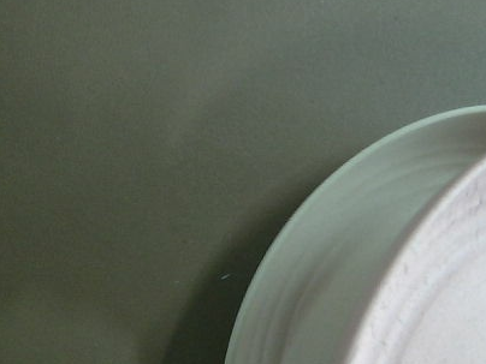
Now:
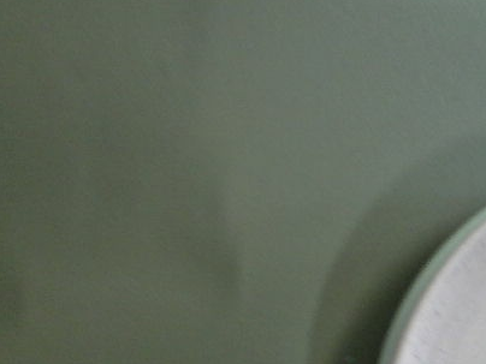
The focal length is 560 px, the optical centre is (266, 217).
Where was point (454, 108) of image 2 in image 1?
[394, 29]
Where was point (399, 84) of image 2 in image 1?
out of view
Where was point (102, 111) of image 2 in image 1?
out of view
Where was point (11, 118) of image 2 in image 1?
out of view
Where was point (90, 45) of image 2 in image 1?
out of view
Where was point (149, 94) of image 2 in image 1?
out of view
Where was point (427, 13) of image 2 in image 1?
out of view
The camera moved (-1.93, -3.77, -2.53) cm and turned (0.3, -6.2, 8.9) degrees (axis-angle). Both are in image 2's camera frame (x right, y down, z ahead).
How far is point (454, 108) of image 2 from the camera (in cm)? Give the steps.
Match in image 1: (394, 29)
Lens distortion: small
Without the rotation = (394, 29) rotated by (-0.3, 6.2, -8.9) degrees = (427, 4)
Shift in y = 4 − 108 = -104 px
Pixels from centre = 4 − 217 = -213 px
Depth = (focal length × move down − pixels from centre × move ahead) ÷ shift = (560 × (-3.77) − (-213) × (-2.53)) ÷ (-104) = (-2111.2 − 538.89) ÷ (-104) = -2650.09 ÷ (-104) = 25.5 cm
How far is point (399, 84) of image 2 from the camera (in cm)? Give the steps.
Match in image 1: out of view, so can't triangulate
Estimated depth ≈ 24.9 cm
